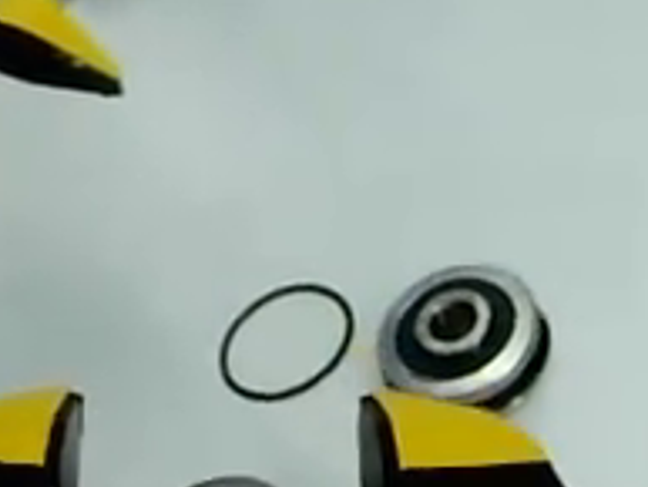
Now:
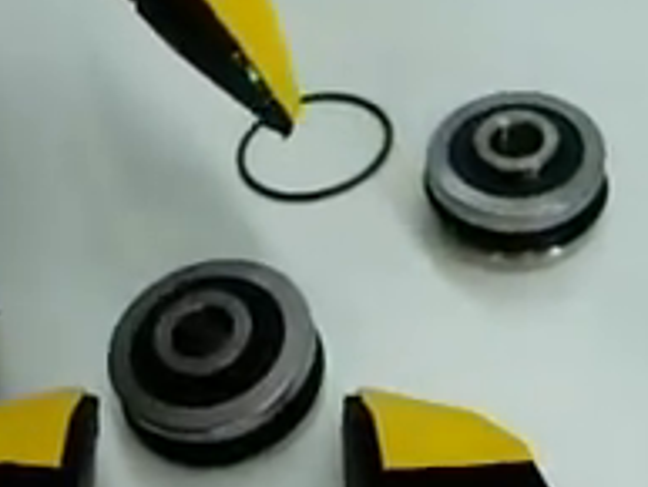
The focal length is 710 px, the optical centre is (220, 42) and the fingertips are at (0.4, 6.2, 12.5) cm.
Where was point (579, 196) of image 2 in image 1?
[522, 350]
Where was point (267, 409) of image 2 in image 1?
out of view
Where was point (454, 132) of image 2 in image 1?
[399, 323]
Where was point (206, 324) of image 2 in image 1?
out of view
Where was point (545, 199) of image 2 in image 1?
[490, 368]
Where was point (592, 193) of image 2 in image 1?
[535, 340]
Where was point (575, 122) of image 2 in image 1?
[505, 287]
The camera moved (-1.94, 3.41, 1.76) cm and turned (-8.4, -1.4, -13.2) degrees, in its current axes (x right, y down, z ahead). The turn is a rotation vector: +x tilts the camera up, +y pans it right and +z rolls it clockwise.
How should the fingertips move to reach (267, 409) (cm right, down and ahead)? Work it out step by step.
Match in image 1: out of view, so can't triangulate
Depth by eye ≈ 11.4 cm
Right of the camera ≈ 0.8 cm
Down from the camera ≈ 6.5 cm
Offset = (right, down, depth) - fingertips = (0.8, 6.5, 11.4) - (0.4, 6.2, 12.5) = (0.4, 0.3, -1.1) cm
Would closing now pinch that exact spot? yes
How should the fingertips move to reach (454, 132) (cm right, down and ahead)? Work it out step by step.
Match in image 1: (399, 323)
Lens distortion: too large to triangulate
Depth by eye ≈ 15.7 cm
Right of the camera ≈ 5.4 cm
Down from the camera ≈ 2.1 cm
Offset = (right, down, depth) - fingertips = (5.4, 2.1, 15.7) - (0.4, 6.2, 12.5) = (5.0, -4.1, 3.2) cm
Would closing now pinch that exact spot? no
